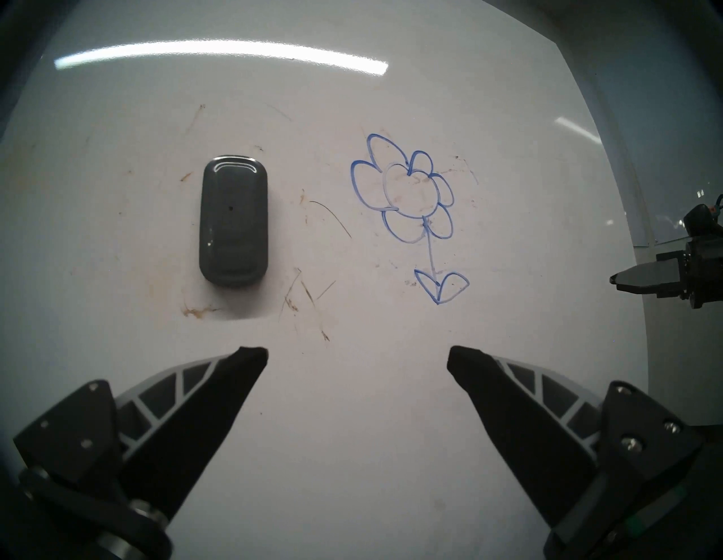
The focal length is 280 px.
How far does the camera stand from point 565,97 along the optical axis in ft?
1.889

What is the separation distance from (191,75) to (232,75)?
48 millimetres

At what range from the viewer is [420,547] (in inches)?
10.94

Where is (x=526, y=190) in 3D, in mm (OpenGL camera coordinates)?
(283, 148, -439)

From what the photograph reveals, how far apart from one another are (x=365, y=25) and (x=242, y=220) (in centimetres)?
38.4

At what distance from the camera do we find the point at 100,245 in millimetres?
216

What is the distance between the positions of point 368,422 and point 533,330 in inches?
11.23

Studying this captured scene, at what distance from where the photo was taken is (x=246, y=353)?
0.098 metres

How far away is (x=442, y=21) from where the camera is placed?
0.449 meters

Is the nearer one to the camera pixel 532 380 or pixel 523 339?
pixel 532 380

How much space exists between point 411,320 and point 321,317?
107mm

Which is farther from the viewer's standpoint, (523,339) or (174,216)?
(523,339)

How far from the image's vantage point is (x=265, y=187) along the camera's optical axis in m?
0.262

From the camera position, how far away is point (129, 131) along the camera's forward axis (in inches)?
9.30

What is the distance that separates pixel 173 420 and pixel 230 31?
440 millimetres

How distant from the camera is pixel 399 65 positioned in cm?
38.1

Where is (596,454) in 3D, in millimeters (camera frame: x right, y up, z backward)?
(49, -37, -45)

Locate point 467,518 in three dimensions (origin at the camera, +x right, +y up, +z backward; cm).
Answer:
(14.0, -31.5, -30.6)

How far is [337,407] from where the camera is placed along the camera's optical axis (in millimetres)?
274

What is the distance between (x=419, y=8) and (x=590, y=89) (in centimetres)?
201.5

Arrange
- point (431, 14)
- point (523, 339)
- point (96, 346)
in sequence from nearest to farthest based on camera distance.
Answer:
point (96, 346) → point (523, 339) → point (431, 14)

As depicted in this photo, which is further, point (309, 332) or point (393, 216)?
point (393, 216)

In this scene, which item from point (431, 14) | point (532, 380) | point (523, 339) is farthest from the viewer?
point (431, 14)
